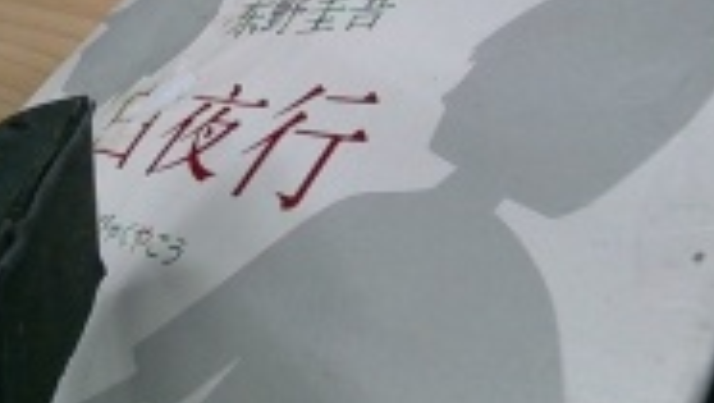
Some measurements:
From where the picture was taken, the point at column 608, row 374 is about 6.5 centimeters away.
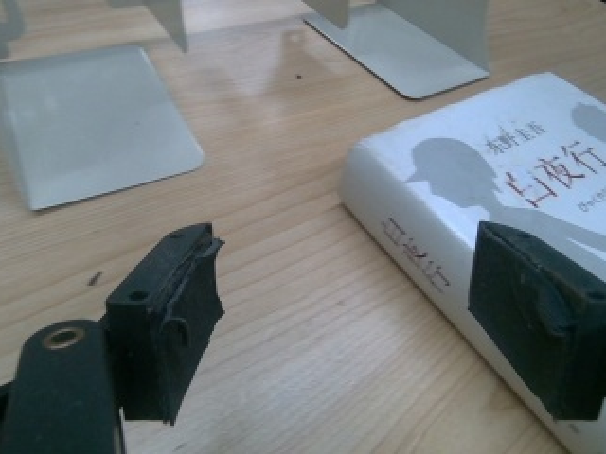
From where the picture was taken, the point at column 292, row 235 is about 19.8 centimeters away.
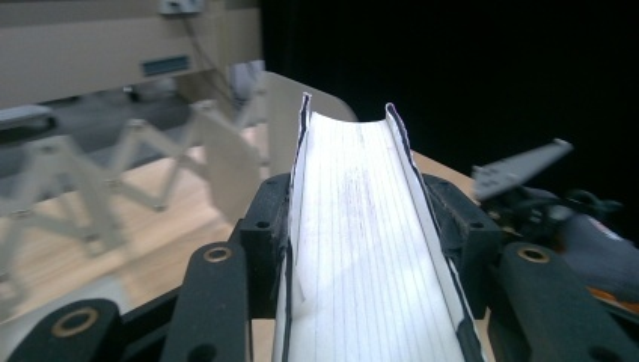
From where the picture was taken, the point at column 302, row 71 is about 158.3 centimeters away.
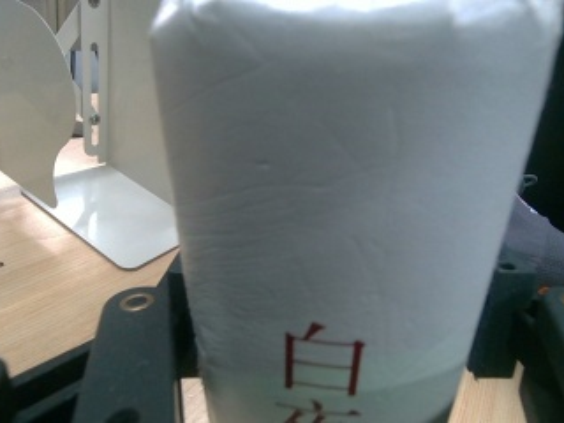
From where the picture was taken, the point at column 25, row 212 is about 30.0 centimeters away.
